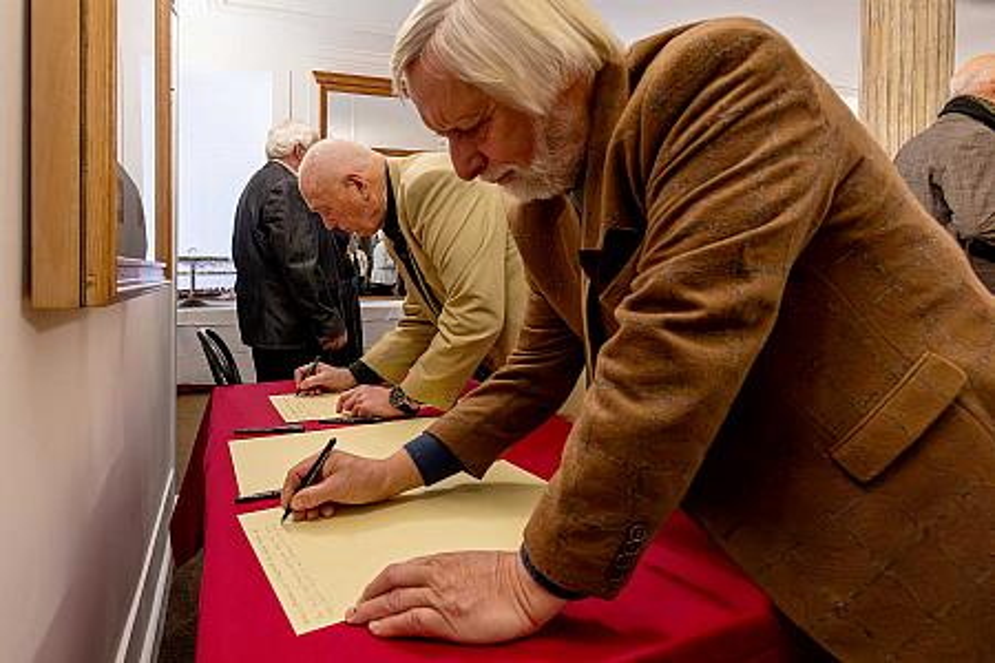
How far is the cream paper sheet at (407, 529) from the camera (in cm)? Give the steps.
Edge pixels: (251, 550), (543, 490)
Real size across the view ≈ 32.1 cm
Size in pixels = sqrt((543 - 251)^2 + (550 - 490)^2) = 298 px
Focal length ≈ 830 px
Depth = focal length * real size / size in pixels = 830 * 32.1 / 298 = 89.4 cm
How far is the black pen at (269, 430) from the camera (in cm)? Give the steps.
Edge pixels: (233, 432), (305, 428)
Real size across the view ≈ 12.9 cm
Size in pixels = sqrt((305 - 233)^2 + (432 - 428)^2) = 72 px
Depth = focal length * real size / size in pixels = 830 * 12.9 / 72 = 148.7 cm
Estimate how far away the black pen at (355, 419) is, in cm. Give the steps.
Edge pixels: (315, 420), (387, 420)
Real size across the view ≈ 13.7 cm
Size in pixels = 387 - 315 = 72 px
Depth = focal length * real size / size in pixels = 830 * 13.7 / 72 = 157.9 cm
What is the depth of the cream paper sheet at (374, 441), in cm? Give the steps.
Edge pixels: (228, 446), (433, 421)
Real size across the view ≈ 33.4 cm
Size in pixels = sqrt((433 - 228)^2 + (446 - 421)^2) = 207 px
Depth = focal length * real size / size in pixels = 830 * 33.4 / 207 = 133.9 cm
